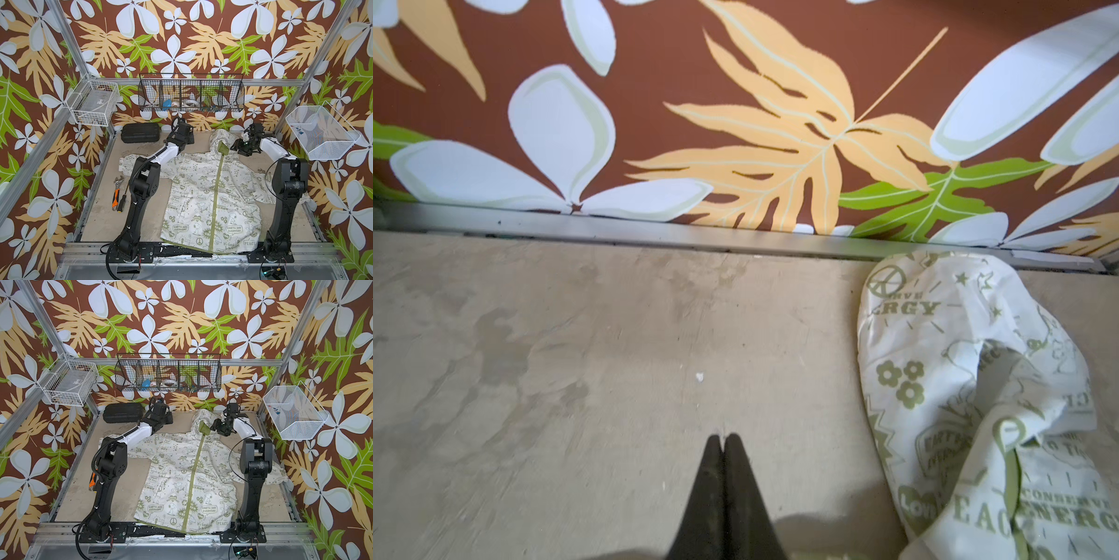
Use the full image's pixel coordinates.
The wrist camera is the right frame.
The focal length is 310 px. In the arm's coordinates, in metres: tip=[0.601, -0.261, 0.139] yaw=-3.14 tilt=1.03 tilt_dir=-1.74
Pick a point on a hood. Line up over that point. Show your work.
Hood: at (954, 364)
Going straight down, the gripper lands at: (669, 466)
Gap right in the image: about 0.176 m
Gap up in the image: about 0.054 m
Image right, in the arm's axes = (cos(yaw), sin(yaw)) = (cos(-3.14), sin(-3.14)) = (-1.000, -0.002)
Image up, in the arm's axes = (-sin(yaw), cos(yaw)) = (0.002, -1.000)
Move = gap right * image right + gap up * image up = 0.176 * (-1.000, -0.002) + 0.054 * (0.002, -1.000) = (-0.176, -0.054) m
New position = tip + move = (0.601, -0.261) + (-0.176, -0.054) = (0.425, -0.315) m
Length of the move = sqrt((-0.176)^2 + (-0.054)^2) = 0.184 m
Already lined up (within 0.02 m)? 0.184 >= 0.02, so no
